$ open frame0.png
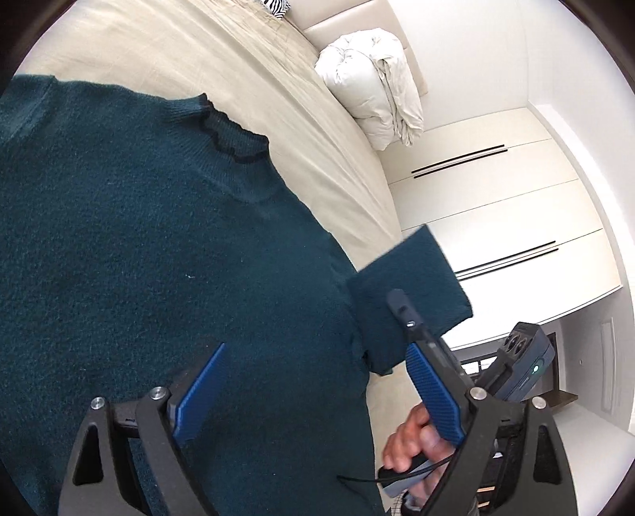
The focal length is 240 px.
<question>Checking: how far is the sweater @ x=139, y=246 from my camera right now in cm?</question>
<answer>12.2</answer>
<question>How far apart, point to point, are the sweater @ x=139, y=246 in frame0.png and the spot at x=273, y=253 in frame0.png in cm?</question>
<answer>14.1</answer>
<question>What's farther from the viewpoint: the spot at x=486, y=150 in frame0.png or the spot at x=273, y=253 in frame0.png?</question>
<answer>spot at x=486, y=150 in frame0.png</answer>
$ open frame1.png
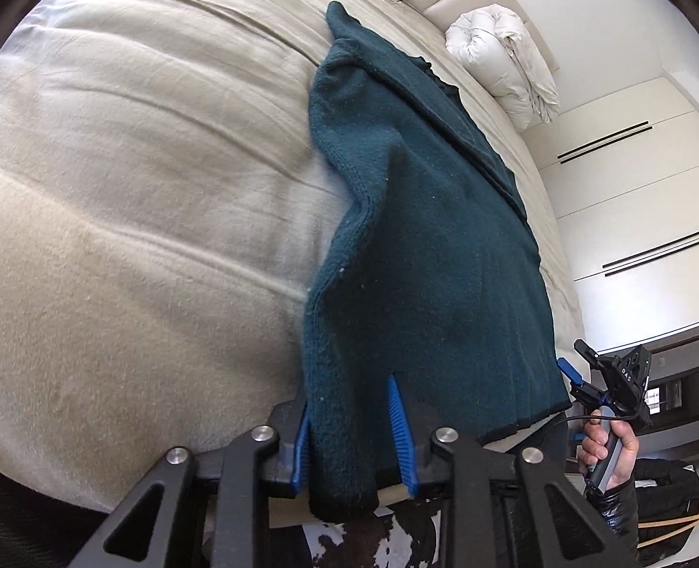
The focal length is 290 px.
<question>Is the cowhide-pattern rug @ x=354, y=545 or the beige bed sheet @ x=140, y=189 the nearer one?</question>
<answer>beige bed sheet</answer>
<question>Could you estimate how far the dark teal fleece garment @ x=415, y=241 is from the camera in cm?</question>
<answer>18.0</answer>
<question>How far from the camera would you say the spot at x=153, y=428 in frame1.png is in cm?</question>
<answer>6.4</answer>
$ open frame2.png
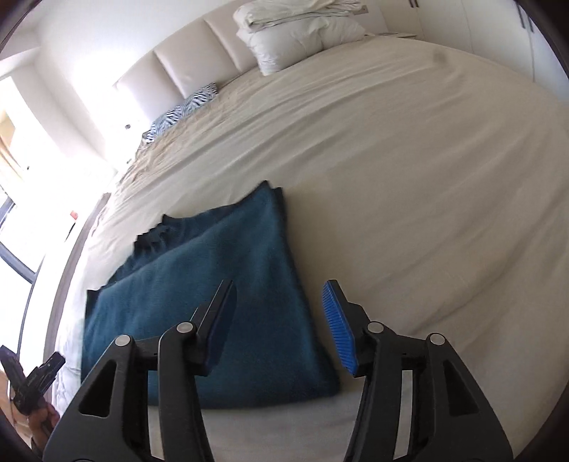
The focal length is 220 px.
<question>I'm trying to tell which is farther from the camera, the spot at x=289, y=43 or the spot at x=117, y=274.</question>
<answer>spot at x=289, y=43</answer>
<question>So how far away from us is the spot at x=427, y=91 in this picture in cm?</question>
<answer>29.0</answer>
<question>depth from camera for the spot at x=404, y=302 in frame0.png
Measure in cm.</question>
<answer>23.6</answer>
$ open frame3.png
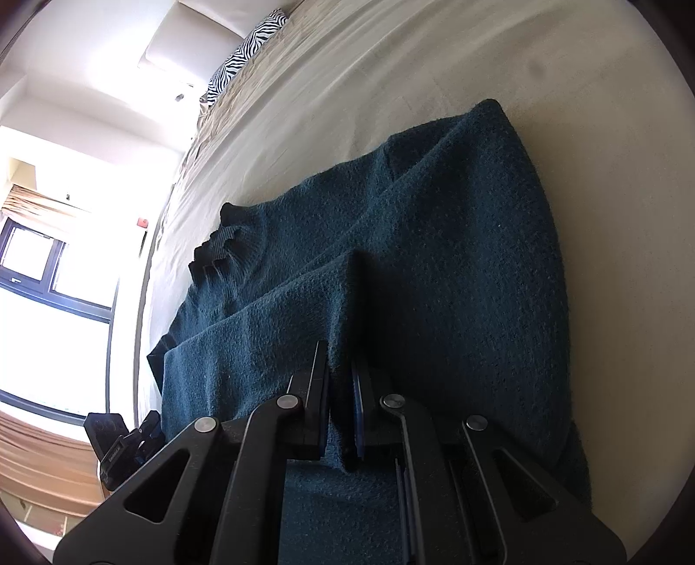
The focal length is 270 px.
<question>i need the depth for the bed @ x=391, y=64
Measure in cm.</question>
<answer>16.1</answer>
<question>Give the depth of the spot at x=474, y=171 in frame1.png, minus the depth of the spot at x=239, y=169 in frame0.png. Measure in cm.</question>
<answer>10.0</answer>
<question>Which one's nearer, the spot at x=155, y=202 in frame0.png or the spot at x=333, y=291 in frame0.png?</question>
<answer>spot at x=155, y=202 in frame0.png</answer>
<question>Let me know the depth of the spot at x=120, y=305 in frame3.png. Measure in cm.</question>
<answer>183.2</answer>
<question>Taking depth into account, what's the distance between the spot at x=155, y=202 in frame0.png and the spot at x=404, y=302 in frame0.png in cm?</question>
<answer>23.7</answer>
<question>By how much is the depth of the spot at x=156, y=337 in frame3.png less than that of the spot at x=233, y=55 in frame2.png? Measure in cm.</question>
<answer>73.9</answer>
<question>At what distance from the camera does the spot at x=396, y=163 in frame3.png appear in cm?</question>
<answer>12.7</answer>
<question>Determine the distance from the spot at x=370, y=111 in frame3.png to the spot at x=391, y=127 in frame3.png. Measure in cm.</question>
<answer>3.2</answer>
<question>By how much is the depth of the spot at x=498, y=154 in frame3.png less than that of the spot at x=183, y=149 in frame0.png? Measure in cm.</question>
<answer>7.9</answer>
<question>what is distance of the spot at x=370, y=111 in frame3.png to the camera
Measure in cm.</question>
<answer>16.3</answer>
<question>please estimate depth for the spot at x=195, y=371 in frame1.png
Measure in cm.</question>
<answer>7.9</answer>
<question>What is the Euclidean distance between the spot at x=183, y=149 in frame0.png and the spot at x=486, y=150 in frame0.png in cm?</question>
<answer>249.3</answer>
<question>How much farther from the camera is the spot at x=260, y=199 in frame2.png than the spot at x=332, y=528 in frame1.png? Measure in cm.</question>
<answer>11.9</answer>
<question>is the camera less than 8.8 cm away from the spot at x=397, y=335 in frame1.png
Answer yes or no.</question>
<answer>No.</answer>
